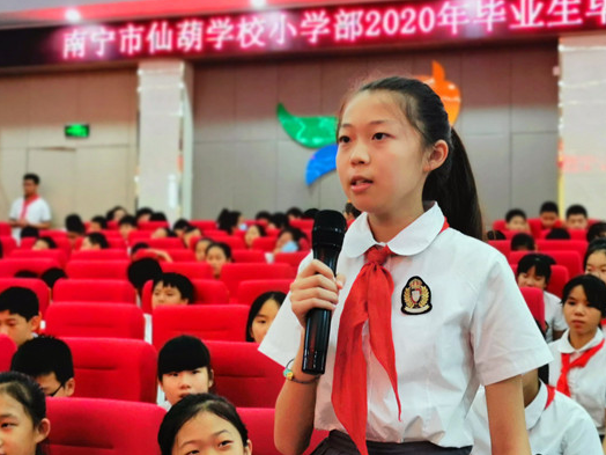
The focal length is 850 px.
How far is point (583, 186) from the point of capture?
878cm

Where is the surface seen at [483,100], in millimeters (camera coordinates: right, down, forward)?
(2077, -1460, 9738)

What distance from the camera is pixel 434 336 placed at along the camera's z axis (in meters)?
1.13

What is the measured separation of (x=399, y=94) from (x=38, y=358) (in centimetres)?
205

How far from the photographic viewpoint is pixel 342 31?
30.8ft

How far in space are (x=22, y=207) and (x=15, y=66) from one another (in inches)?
70.8

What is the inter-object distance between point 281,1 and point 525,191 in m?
3.47

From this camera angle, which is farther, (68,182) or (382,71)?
(68,182)

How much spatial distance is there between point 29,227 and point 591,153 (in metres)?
5.95

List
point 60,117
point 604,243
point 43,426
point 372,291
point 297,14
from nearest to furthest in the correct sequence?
point 372,291, point 43,426, point 604,243, point 297,14, point 60,117

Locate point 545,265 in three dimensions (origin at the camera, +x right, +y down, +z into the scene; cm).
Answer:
(121, 19, 424)

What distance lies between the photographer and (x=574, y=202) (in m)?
8.80

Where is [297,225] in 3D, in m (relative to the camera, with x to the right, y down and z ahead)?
(-0.05, -0.02, 8.11)

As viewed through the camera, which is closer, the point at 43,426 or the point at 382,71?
the point at 382,71

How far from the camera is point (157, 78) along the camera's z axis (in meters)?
10.4

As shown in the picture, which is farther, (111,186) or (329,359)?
(111,186)

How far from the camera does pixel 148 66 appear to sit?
34.2 feet

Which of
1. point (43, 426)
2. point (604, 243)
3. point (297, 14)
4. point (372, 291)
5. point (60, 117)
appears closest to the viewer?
point (372, 291)

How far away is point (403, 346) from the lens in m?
1.13

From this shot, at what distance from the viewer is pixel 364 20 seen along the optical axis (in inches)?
367

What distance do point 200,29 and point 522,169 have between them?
406cm

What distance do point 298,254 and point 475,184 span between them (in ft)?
14.6

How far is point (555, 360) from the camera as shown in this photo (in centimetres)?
320
